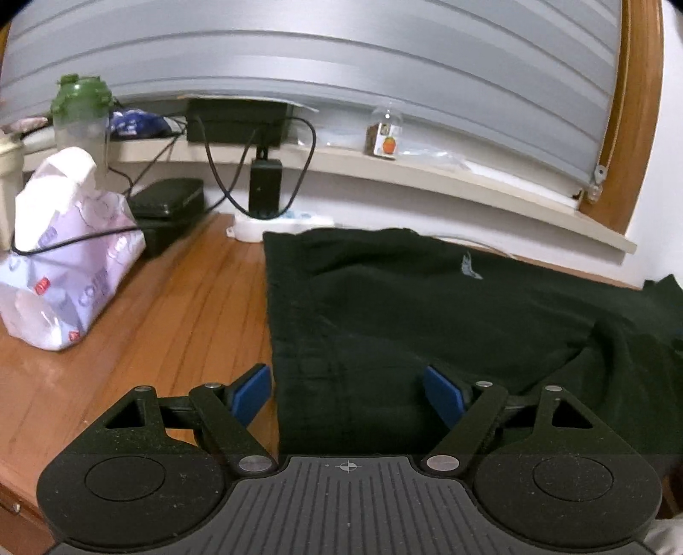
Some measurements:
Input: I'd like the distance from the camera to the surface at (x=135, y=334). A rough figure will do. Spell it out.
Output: eight inches
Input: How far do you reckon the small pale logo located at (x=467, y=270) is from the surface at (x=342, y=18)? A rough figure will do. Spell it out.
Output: sixteen inches
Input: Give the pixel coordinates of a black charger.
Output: (x=266, y=188)
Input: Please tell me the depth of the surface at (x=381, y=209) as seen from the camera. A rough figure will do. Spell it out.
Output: eighteen inches
